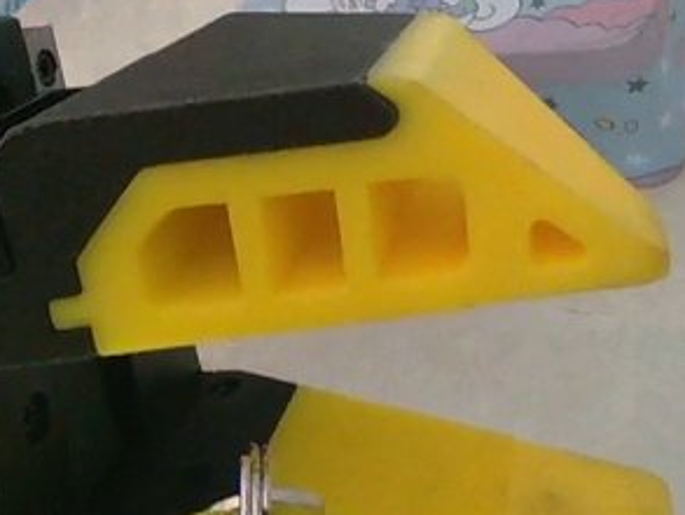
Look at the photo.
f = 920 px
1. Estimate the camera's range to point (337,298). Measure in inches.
3.7 in
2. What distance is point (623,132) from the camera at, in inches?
12.8 in
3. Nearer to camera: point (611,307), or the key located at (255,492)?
The key located at (255,492)
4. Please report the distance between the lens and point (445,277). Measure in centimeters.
9.5 cm
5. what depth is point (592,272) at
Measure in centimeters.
9.7 cm
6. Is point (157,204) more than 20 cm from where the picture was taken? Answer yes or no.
No
